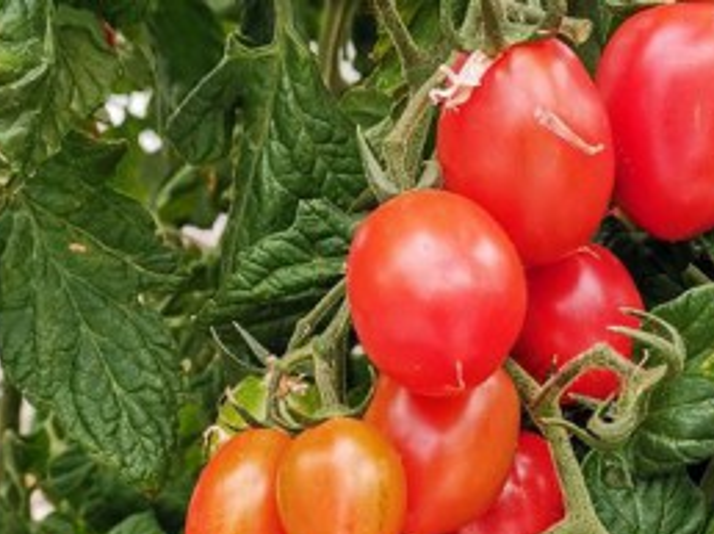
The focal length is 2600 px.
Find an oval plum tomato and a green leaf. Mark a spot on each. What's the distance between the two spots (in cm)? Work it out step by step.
Oval plum tomato: at (532, 150), depth ≈ 52.6 cm
Green leaf: at (81, 308), depth ≈ 66.1 cm
Gap in the image plane ≈ 11.2 cm
Depth gap = 66.1 − 52.6 = 13.5 cm
Total distance = √(gap in the image plane² + depth gap²) = √(11.2² + 13.5²) = 17.5 cm
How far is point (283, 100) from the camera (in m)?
0.663
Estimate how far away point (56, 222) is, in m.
0.661
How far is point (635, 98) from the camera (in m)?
0.551
